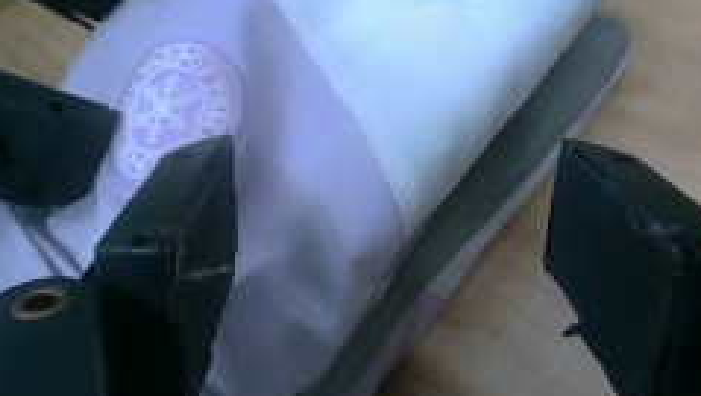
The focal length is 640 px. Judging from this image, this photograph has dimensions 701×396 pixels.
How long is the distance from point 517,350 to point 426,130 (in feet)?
0.257

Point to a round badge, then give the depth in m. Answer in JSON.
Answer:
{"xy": [183, 107], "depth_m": 0.098}

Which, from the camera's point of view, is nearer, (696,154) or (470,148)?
(470,148)

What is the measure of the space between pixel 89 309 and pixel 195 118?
4.2 cm

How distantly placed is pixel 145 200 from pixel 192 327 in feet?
0.051

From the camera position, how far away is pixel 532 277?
0.543 ft

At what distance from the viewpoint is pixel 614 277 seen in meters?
0.080

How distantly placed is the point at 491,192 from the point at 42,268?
0.101 metres

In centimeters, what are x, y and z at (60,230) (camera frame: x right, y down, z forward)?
(-5.1, 0.6, 11.0)

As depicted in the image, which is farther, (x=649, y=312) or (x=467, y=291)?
(x=467, y=291)

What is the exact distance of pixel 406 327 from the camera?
0.144 meters

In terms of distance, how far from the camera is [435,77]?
0.104 meters

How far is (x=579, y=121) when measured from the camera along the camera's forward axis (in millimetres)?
168

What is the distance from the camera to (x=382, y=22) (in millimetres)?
110

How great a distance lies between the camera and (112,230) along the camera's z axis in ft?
0.221

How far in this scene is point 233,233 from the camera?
90 millimetres

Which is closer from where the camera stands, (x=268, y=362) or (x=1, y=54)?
(x=268, y=362)

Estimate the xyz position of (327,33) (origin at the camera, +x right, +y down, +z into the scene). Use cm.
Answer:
(-0.4, -2.8, 10.9)
